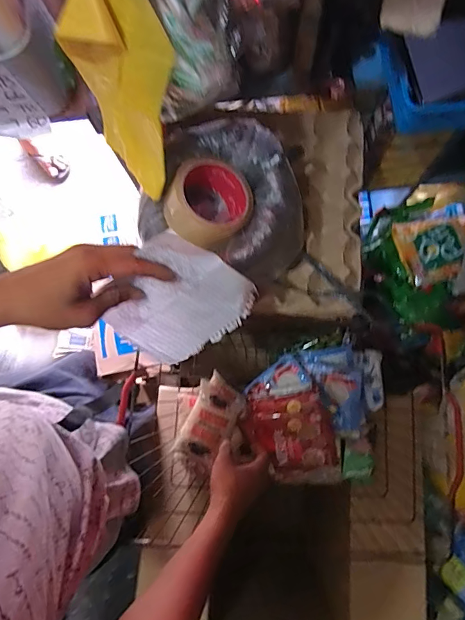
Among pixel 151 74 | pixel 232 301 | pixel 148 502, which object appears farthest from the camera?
pixel 148 502

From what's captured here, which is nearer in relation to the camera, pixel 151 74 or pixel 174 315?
pixel 151 74

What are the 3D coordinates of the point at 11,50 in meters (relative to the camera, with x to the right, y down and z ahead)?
(-0.217, -0.257, 0.405)

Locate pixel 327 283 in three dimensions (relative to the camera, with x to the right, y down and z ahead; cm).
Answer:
(12.7, -3.6, 53.9)

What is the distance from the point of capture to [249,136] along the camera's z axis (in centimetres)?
47.2

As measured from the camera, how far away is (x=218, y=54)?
31.1 cm

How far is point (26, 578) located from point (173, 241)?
263mm

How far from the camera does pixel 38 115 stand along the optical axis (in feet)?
1.703

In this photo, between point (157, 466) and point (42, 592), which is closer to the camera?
point (42, 592)

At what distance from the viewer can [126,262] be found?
0.378 m

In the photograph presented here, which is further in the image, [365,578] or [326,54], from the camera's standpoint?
[365,578]

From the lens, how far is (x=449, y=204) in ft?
3.017

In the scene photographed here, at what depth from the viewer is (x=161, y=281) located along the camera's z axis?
0.419 meters

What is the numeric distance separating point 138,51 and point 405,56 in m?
0.287

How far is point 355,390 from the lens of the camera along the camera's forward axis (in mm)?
659

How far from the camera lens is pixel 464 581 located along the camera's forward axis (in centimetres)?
101.7

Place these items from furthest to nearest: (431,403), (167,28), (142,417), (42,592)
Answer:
(431,403) → (142,417) → (167,28) → (42,592)

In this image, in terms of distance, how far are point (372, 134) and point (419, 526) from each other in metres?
0.609

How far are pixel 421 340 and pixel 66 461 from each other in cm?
68.9

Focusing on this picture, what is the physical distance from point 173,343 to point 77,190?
127.6cm

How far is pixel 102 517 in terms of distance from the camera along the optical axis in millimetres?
456

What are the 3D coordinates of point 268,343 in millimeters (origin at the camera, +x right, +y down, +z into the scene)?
(90, 79, 1013)

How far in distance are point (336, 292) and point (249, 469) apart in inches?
11.50
